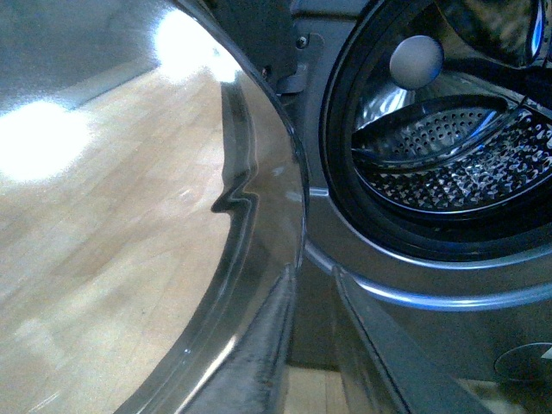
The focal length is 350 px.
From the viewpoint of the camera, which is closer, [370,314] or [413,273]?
[370,314]

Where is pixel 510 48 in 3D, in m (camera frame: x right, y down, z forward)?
(0.469, -0.327, 0.682)

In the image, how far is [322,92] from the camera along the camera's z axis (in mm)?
354

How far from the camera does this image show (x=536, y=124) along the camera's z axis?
0.690 metres

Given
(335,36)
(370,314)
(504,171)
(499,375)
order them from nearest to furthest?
1. (370,314)
2. (335,36)
3. (499,375)
4. (504,171)

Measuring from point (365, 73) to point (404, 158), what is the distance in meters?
0.544

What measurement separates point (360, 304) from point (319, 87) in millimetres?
309

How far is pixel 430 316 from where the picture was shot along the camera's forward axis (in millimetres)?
510

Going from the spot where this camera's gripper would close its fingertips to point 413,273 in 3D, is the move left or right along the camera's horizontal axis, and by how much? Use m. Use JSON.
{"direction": "right", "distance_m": 0.181}

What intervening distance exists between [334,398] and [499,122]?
2.223 feet

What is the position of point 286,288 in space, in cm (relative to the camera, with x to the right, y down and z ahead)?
(0.3, 1.9, 8.7)

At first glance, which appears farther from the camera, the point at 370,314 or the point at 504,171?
the point at 504,171

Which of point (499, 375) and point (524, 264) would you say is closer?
point (524, 264)

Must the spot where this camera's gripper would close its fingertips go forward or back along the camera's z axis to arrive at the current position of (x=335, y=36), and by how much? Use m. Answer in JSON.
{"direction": "forward", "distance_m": 0.222}

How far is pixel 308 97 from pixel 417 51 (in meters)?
0.480

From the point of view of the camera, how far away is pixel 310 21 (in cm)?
31.6

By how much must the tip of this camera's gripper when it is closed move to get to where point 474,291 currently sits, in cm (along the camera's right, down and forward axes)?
(26.6, 9.2, 37.1)

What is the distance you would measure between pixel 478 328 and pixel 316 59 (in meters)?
0.447

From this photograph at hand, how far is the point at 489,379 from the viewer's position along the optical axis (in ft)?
1.871

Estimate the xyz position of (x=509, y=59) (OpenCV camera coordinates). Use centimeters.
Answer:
(47.7, -31.2, 69.6)

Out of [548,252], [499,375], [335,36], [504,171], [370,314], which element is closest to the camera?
[370,314]

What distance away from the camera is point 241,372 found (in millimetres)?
62

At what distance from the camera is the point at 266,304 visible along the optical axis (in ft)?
0.268

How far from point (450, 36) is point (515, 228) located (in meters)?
0.418

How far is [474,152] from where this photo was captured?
0.769 m

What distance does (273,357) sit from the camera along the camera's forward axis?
0.065 metres

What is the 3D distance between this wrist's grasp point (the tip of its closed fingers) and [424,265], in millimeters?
414
